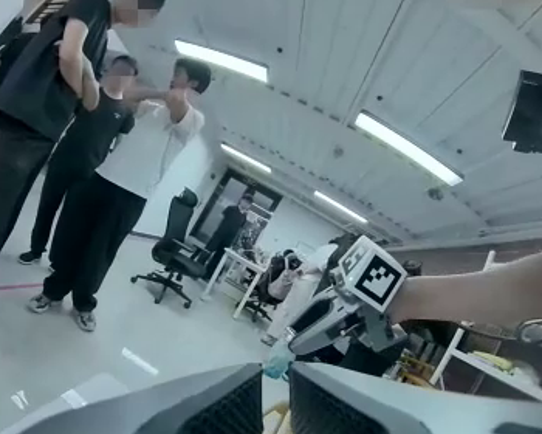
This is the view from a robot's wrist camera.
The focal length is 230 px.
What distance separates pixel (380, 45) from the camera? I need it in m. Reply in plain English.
In this image, the depth of pixel (380, 45) is roughly 1.67 meters.
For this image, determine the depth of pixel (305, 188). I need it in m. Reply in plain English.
The distance between the lens and pixel (305, 188) is 4.74 meters.
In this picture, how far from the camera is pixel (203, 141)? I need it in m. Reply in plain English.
Pixel (203, 141) appears at a camera distance of 4.75 meters.
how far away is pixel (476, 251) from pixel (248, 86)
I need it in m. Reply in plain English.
Taking depth into account, pixel (248, 86) and pixel (476, 251) are 3.92 meters apart.
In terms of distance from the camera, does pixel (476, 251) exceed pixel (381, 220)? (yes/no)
no
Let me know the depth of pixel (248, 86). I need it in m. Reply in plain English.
Along the camera's viewing axis, pixel (248, 86) is 3.18 meters out.
